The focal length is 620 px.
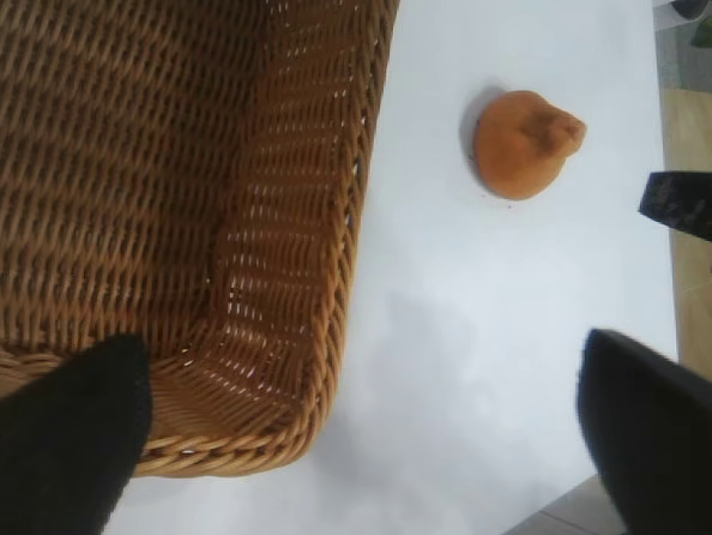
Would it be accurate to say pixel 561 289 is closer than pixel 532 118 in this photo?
No

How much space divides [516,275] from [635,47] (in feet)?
1.02

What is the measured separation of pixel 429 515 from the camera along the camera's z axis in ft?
1.45

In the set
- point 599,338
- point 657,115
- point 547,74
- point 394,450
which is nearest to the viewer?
point 599,338

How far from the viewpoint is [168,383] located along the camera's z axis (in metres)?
0.28

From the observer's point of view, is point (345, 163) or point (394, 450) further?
point (394, 450)

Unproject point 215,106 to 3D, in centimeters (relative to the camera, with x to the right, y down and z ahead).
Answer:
(-7.2, -8.2, 31.5)

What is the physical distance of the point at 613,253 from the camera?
605 millimetres

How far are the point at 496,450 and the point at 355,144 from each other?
12.25 inches

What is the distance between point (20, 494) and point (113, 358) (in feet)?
0.10

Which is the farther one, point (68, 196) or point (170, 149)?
point (170, 149)

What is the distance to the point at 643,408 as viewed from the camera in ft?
0.33

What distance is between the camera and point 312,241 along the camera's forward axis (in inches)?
11.16

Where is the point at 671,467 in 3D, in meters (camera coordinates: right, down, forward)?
(0.047, 0.030, 0.093)

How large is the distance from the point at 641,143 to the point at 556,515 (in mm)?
380

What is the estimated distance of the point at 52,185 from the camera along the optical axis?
0.27m

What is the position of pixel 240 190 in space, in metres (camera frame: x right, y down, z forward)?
(-0.059, -0.039, 0.316)

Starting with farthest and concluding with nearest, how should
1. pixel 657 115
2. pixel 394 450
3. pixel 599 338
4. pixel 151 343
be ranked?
pixel 657 115 > pixel 394 450 > pixel 151 343 > pixel 599 338

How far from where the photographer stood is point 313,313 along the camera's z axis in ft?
0.88

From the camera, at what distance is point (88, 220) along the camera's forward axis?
0.28 meters

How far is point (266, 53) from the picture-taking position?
0.33 m

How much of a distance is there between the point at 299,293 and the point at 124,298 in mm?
80

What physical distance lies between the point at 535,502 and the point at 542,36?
39.5 cm
